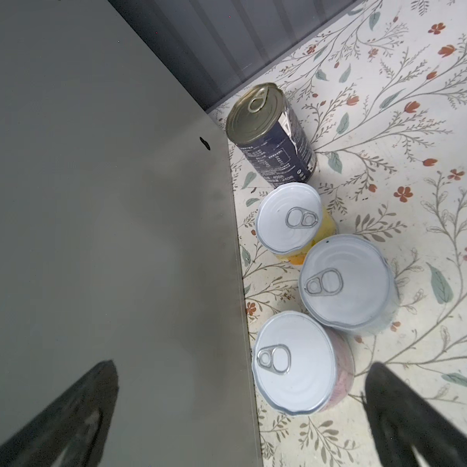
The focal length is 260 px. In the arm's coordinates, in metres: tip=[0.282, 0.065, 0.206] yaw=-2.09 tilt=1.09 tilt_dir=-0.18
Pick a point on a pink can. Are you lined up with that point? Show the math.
Pink can: at (293, 364)
Where the gripper would land if lowered straight down: (339, 382)
Error right in the image ~ -0.035 m
Error up in the image ~ 0.013 m
Image right, in the arm's axes = (cos(yaw), sin(yaw)) = (cos(-2.09), sin(-2.09)) = (-0.496, -0.868)
Image up, in the arm's axes = (-sin(yaw), cos(yaw)) = (0.868, -0.496)
Move = error right * image right + error up * image up = -0.035 * (-0.496, -0.868) + 0.013 * (0.868, -0.496) = (0.029, 0.024) m
New position = tip + move = (0.282, 0.065) + (0.029, 0.024) = (0.311, 0.089) m
Distance to move = sqrt(0.029**2 + 0.024**2) = 0.038 m
Lined up (within 0.02 m)? 0.038 >= 0.02, so no
